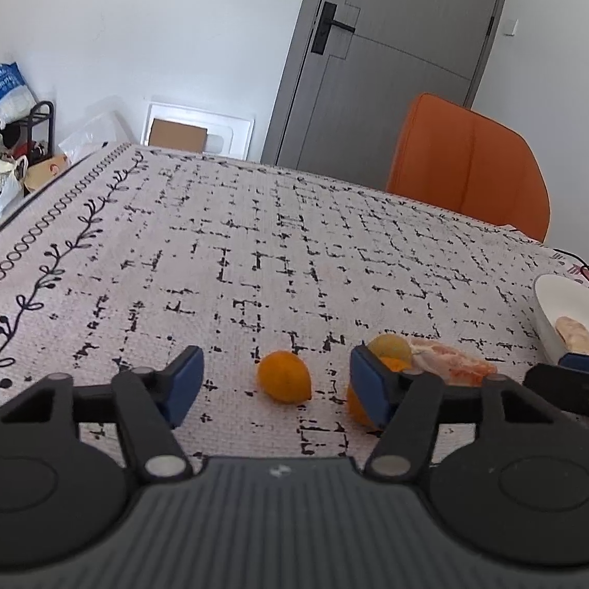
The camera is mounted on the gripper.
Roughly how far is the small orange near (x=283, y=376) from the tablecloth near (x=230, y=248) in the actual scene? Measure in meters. They're about 0.128 m apart.
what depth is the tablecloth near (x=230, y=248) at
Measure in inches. 10.9 in or so.
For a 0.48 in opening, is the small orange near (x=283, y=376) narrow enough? No.
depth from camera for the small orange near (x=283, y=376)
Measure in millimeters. It's 171 mm away.
